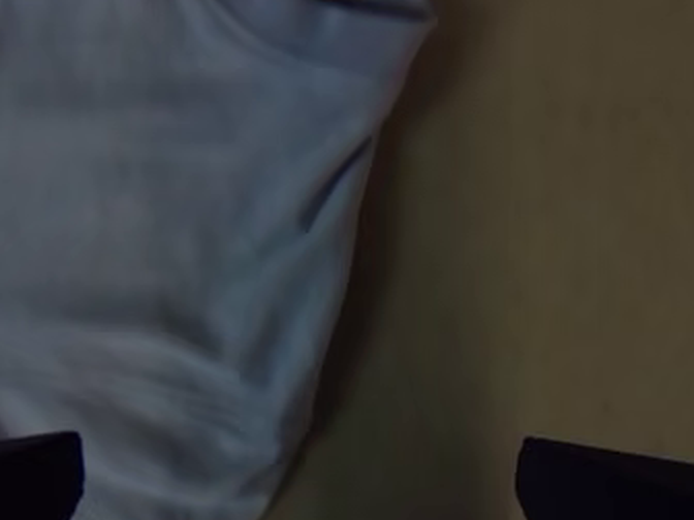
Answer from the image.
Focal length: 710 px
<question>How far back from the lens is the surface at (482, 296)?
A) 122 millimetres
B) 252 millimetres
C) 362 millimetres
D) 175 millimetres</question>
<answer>B)</answer>
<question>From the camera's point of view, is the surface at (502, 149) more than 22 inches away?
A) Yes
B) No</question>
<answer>B)</answer>
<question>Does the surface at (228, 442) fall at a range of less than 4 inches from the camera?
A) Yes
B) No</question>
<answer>B)</answer>
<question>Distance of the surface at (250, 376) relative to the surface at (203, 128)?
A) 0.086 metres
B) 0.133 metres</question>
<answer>A)</answer>
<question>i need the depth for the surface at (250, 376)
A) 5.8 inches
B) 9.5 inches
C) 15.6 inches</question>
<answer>B)</answer>
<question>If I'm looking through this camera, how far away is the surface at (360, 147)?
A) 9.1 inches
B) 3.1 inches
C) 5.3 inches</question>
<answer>A)</answer>
